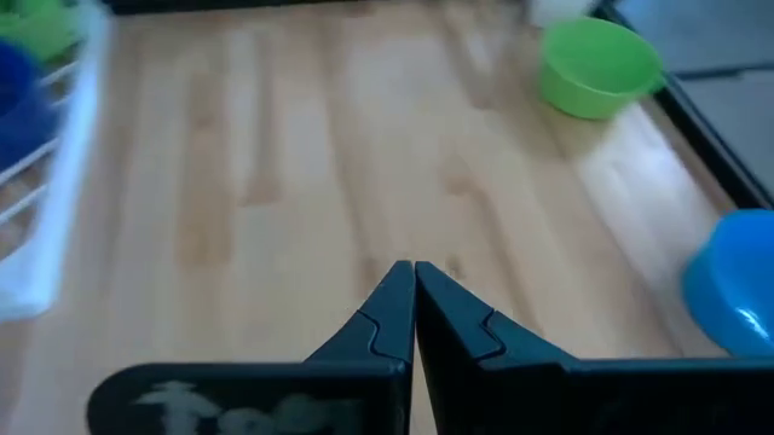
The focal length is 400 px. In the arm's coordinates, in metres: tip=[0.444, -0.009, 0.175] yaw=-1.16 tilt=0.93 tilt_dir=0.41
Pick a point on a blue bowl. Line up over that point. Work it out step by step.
Blue bowl: at (745, 337)
Spot straight below the gripper: (398, 391)
Offset right in the picture ≈ 0.237 m
Offset up in the picture ≈ 0.032 m
Picture right, in the arm's axes = (cos(yaw), sin(yaw)) = (cos(-1.16), sin(-1.16)) = (0.399, -0.917)
Picture up, in the arm's axes = (-sin(yaw), cos(yaw)) = (0.917, 0.399)
Move = offset right · picture right + offset up · picture up = 0.237 · (0.399, -0.917) + 0.032 · (0.917, 0.399) = (0.124, -0.205) m
Goal = tip + move = (0.444, -0.009) + (0.124, -0.205) = (0.568, -0.214) m
Distance to move = √(0.124² + (-0.205)²) = 0.240 m
Already lined up (within 0.02 m)? 0.240 ≥ 0.02, so no
